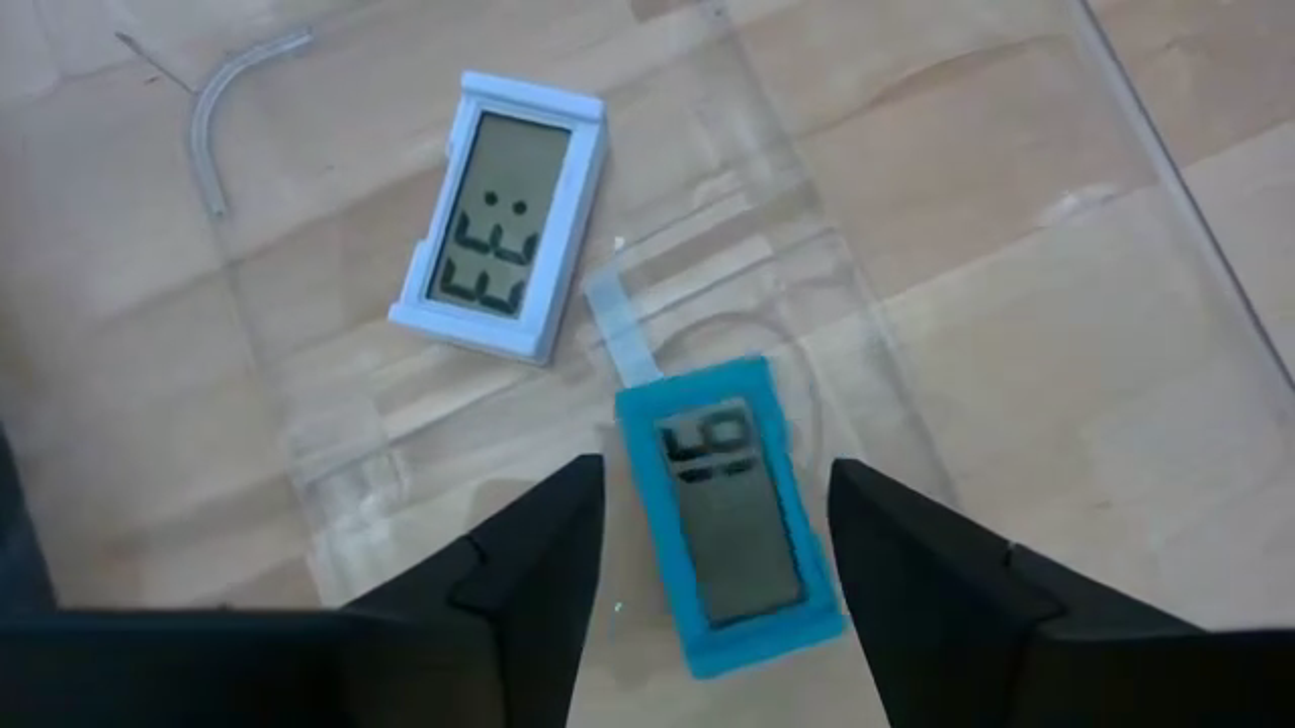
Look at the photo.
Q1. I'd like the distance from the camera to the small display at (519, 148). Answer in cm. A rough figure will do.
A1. 15 cm.

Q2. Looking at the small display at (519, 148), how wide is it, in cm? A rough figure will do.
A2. 2 cm.

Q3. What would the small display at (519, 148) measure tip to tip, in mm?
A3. 45 mm.

